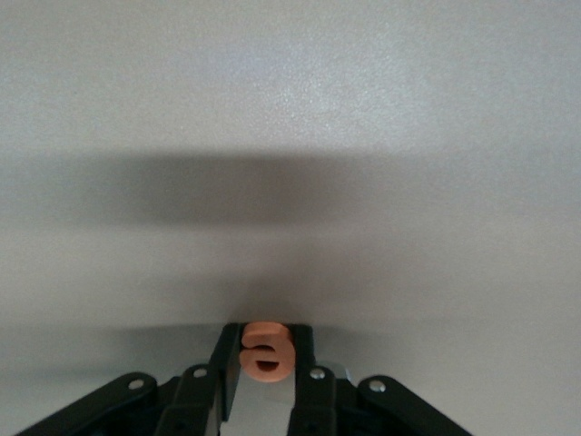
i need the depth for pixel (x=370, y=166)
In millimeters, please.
Pixel (x=370, y=166) sits about 142 mm away.

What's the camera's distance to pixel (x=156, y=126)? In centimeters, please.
The depth is 13.9 cm.

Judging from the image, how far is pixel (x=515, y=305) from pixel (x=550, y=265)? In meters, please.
Estimated: 0.023 m.

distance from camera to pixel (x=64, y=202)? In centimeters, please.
The camera is 14.6 cm from pixel (x=64, y=202).

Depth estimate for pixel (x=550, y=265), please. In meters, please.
Approximately 0.150 m.

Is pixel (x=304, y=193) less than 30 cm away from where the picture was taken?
Yes.

